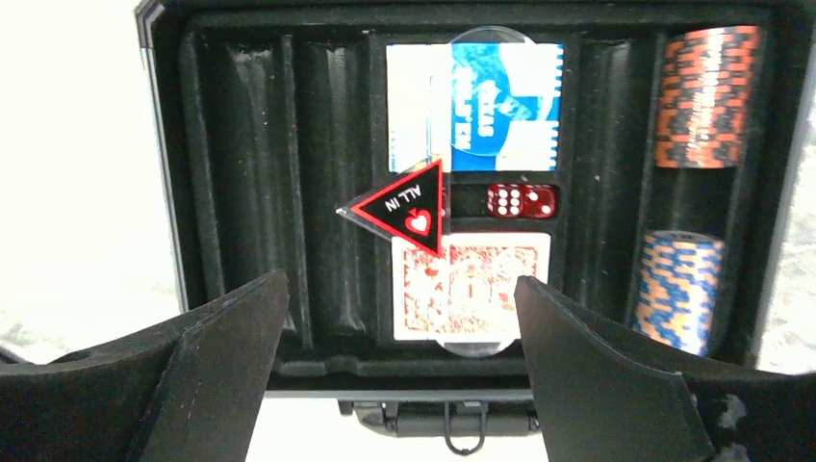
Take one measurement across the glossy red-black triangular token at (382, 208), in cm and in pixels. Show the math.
Physical size ~ 5.0 cm
Endpoints: (350, 208), (442, 208)
Size in pixels = 442 - 350 = 92 px
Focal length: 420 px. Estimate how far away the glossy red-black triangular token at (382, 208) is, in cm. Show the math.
Distance = focal length * physical size / size in pixels = 420 * 5.0 / 92 = 22.8 cm
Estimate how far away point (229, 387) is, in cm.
10.4
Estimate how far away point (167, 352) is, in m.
0.079
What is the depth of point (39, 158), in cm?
25.4
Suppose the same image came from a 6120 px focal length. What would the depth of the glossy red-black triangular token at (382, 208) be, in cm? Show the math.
Distance = focal length * physical size / size in pixels = 6120 * 5.0 / 92 = 332.6 cm
